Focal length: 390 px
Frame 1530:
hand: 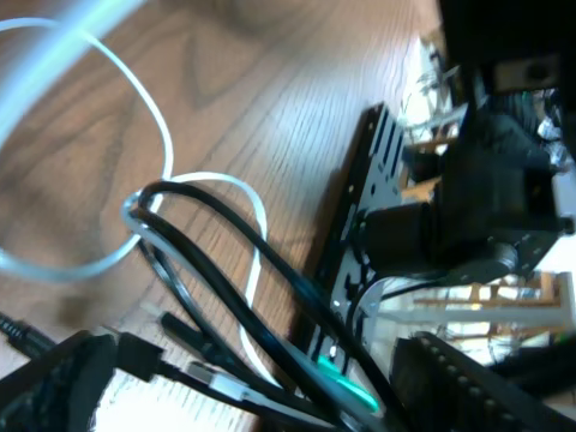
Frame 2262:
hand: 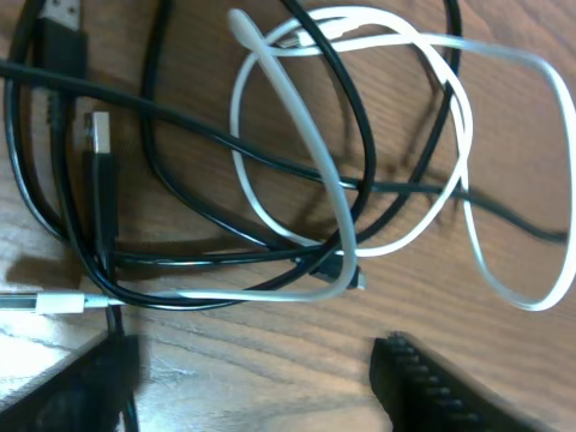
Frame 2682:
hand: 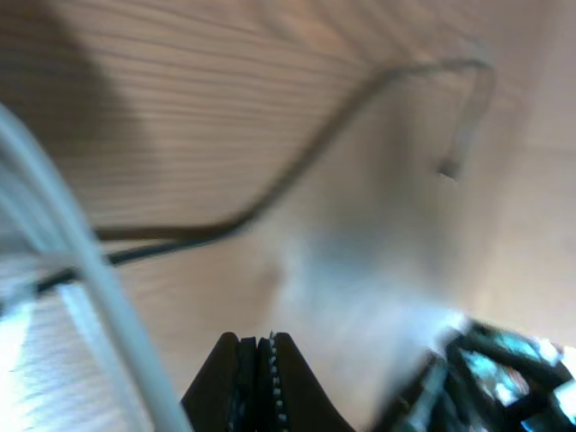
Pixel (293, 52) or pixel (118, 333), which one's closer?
pixel (118, 333)
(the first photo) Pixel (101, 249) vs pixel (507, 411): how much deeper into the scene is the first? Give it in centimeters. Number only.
14.2
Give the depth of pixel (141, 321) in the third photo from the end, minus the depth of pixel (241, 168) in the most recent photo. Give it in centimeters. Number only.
4.9
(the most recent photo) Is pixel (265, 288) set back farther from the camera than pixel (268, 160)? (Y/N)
Y
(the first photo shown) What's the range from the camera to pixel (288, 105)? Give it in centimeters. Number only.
37.1
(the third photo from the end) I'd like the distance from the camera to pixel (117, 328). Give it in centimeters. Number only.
20.5
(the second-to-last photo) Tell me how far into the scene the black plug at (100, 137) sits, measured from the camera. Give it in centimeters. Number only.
11.5
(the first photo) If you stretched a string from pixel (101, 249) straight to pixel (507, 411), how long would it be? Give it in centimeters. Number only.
19.8
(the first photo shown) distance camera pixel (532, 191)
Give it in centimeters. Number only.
27.1
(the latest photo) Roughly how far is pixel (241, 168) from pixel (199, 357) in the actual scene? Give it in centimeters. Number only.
8.9
